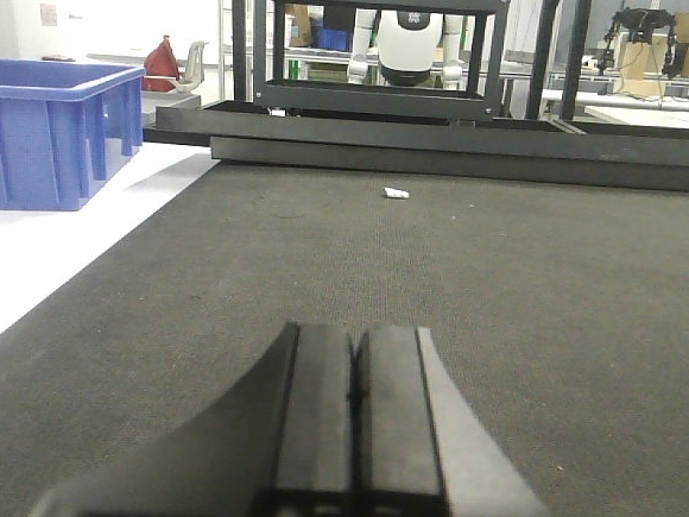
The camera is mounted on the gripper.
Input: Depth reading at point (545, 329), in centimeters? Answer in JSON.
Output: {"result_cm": 46.9}
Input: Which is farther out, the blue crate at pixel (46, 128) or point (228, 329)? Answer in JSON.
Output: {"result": "blue crate at pixel (46, 128)"}
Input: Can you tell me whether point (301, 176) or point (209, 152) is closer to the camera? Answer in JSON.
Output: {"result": "point (301, 176)"}
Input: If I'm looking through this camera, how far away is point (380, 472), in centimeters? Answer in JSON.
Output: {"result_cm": 7.5}
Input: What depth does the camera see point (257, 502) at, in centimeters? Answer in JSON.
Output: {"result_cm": 6.5}
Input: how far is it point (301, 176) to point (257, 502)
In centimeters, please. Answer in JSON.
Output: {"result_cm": 85.1}
